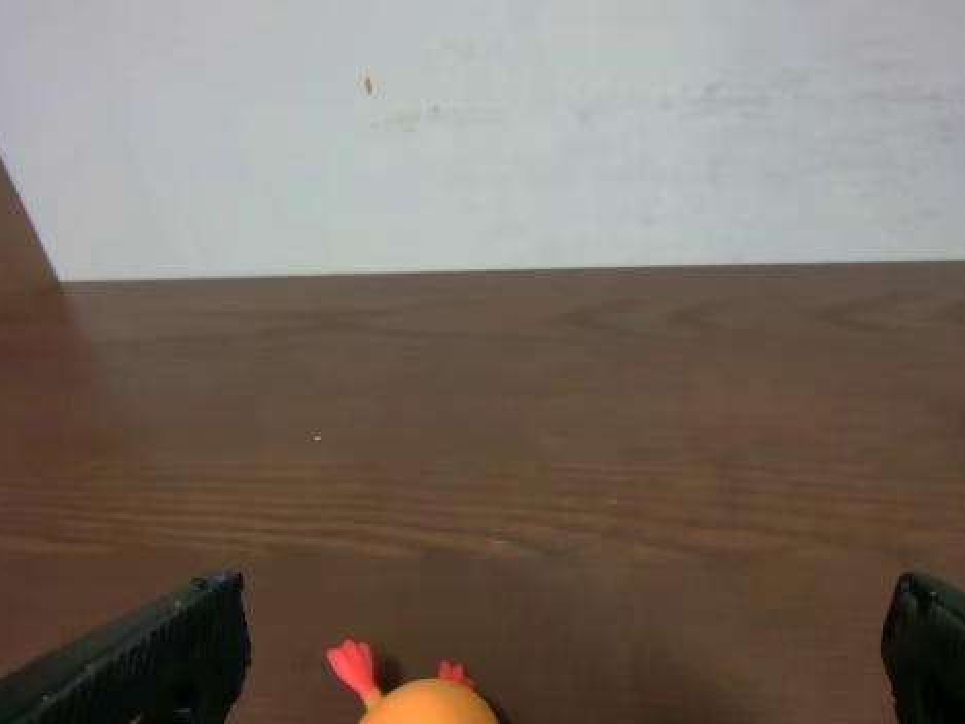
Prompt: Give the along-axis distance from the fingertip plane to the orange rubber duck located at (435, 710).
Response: 7 cm

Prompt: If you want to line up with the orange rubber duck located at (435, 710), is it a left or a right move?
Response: left

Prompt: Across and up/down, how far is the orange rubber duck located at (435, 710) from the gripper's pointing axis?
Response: left: 4 cm and down: 12 cm

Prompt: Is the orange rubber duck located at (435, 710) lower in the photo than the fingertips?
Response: yes

